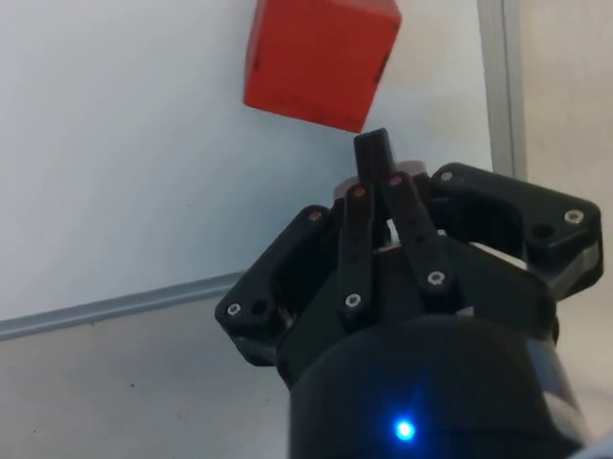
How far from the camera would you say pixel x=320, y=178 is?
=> ~32.1 centimeters
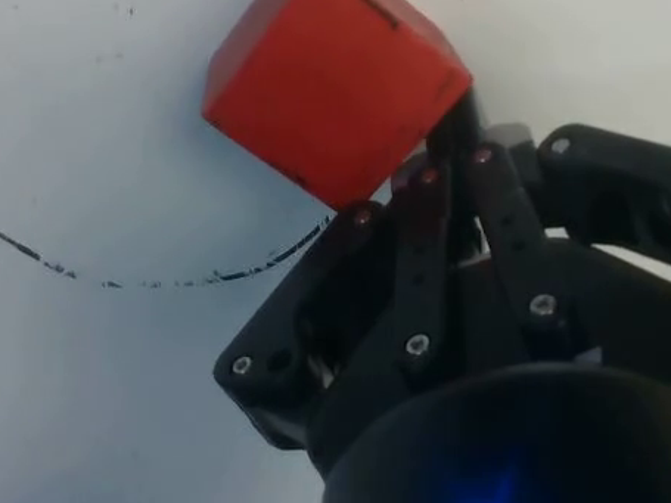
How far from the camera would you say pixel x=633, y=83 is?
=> ~28.3 centimeters
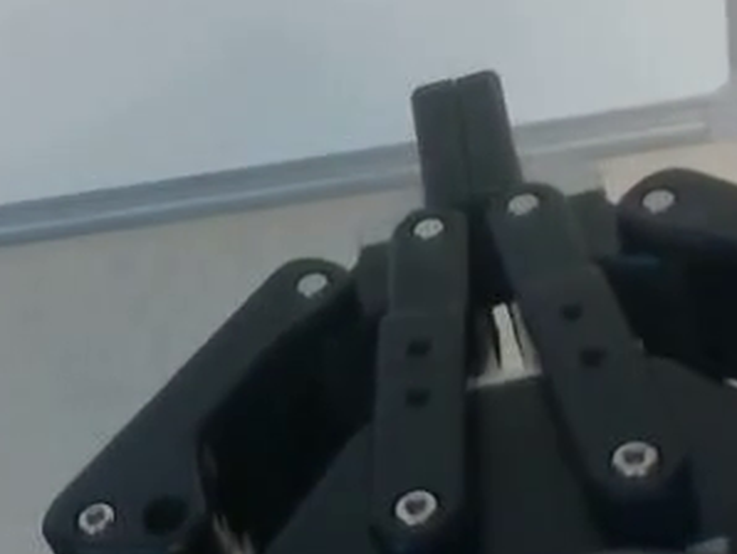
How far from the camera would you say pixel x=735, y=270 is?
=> ~17.8 centimeters
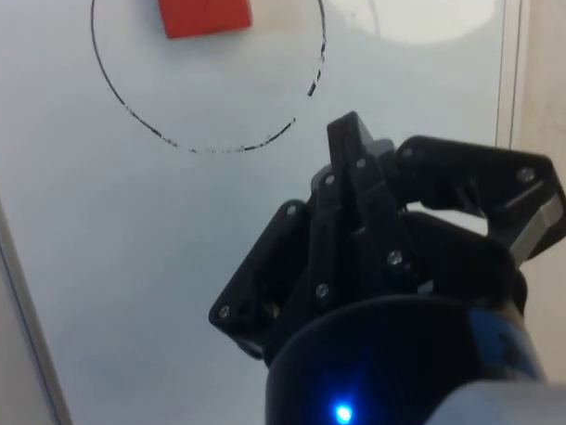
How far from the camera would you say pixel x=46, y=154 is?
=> ~40.8 centimeters
